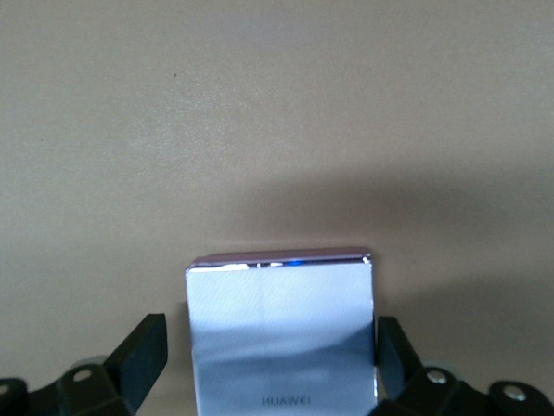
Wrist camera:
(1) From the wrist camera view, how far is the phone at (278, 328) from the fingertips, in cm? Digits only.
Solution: 1.9
